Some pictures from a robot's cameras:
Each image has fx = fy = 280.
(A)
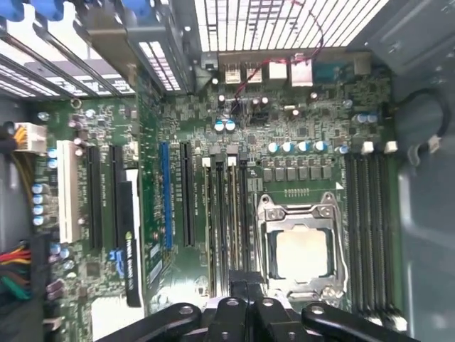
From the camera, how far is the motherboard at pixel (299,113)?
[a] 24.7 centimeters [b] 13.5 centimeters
[a]
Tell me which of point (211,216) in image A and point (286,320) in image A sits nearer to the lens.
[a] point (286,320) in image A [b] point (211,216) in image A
[a]
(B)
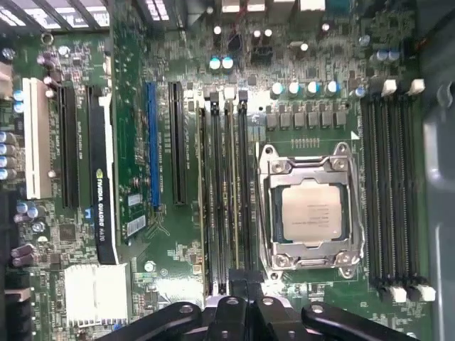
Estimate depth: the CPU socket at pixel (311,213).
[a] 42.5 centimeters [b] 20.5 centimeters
[b]
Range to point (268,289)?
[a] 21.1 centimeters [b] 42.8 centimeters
[a]
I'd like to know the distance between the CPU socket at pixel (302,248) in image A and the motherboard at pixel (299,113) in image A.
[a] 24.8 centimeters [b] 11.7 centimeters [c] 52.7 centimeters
[b]
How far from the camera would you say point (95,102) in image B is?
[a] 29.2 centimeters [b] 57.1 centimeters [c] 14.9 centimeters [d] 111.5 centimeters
[c]
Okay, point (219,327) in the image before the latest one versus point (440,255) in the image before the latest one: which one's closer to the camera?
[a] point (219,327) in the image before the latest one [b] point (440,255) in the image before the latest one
[a]
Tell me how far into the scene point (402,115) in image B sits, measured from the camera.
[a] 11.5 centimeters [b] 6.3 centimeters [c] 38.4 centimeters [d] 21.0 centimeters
[d]
